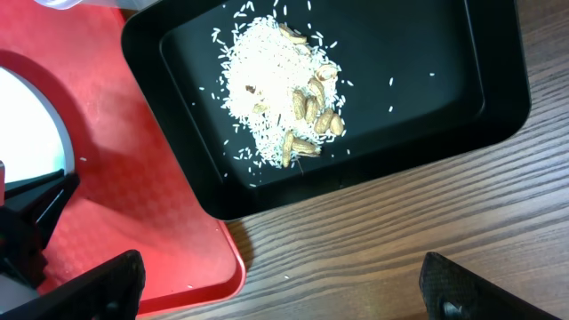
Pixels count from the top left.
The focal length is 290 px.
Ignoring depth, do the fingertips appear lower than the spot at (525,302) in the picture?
No.
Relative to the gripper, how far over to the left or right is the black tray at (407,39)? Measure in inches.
I'd say 3.9 inches to the right.
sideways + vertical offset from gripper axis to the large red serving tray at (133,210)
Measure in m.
It's 0.172 meters to the left and 0.120 meters down in the gripper's frame.
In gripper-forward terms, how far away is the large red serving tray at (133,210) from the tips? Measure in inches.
Roughly 8.0 inches.
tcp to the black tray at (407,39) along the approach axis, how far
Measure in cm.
17.9 centimeters.
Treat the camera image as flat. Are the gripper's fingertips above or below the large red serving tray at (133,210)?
The gripper's fingertips appear below the large red serving tray at (133,210) in the camera image.
